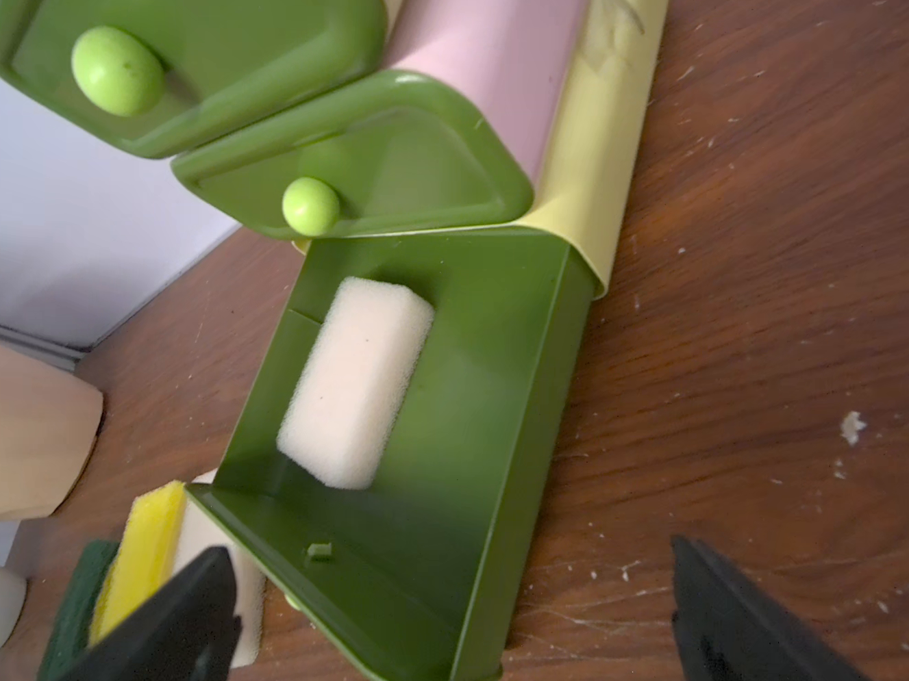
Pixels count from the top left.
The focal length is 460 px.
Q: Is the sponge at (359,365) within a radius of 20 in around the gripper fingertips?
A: Yes.
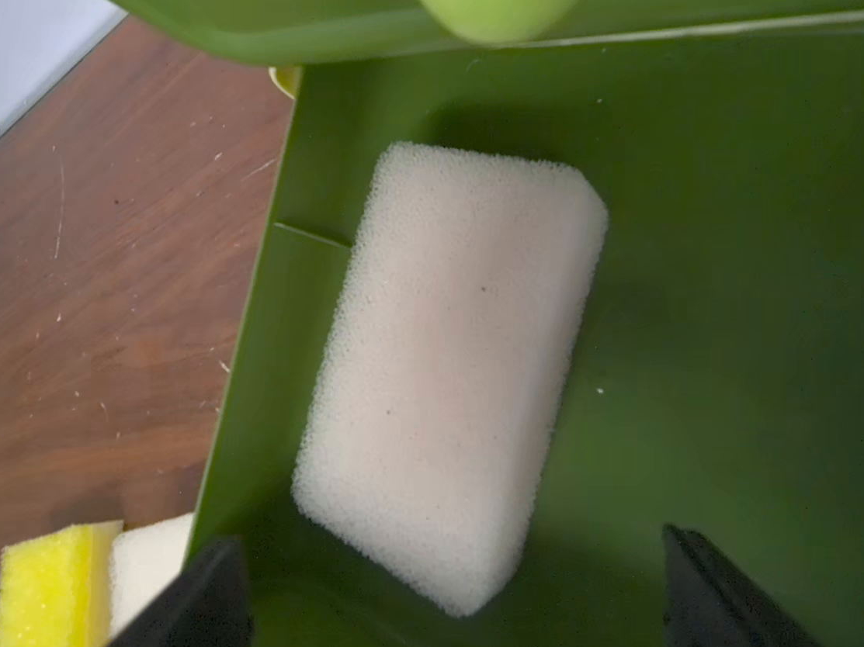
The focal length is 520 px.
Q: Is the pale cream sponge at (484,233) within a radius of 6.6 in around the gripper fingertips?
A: Yes.
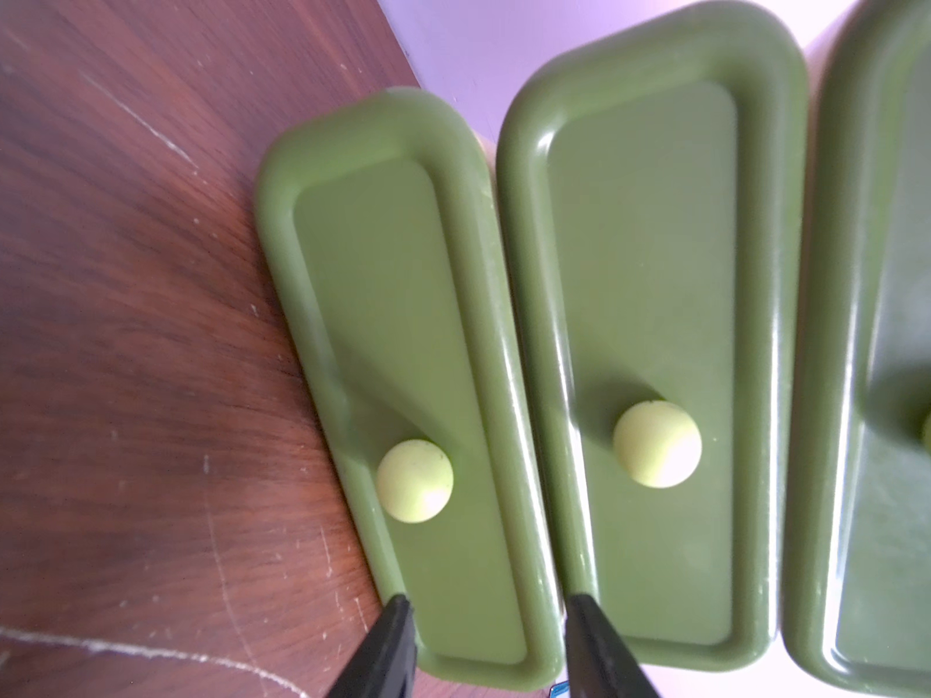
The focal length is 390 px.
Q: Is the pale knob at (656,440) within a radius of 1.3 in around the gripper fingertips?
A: No.
